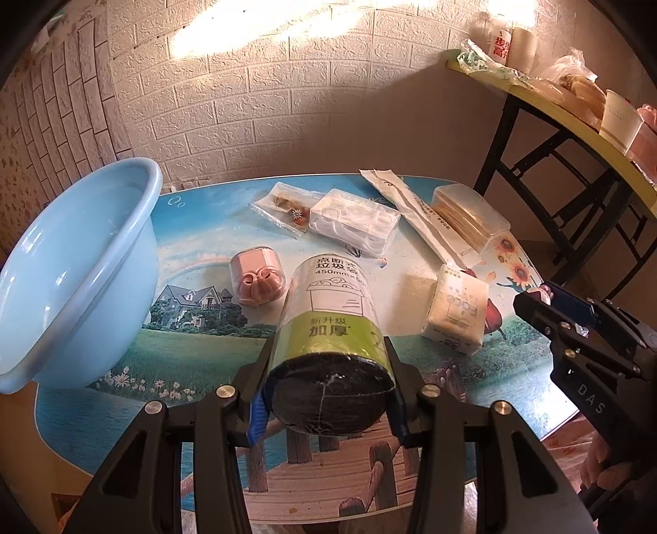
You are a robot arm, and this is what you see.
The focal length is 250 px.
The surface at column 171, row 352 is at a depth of 6.4 in.
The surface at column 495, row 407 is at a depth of 2.4 in.
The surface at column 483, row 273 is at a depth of 8.9 in.
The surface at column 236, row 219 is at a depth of 10.2 in.
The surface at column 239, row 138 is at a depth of 22.8 in.
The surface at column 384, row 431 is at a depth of 5.4 in.
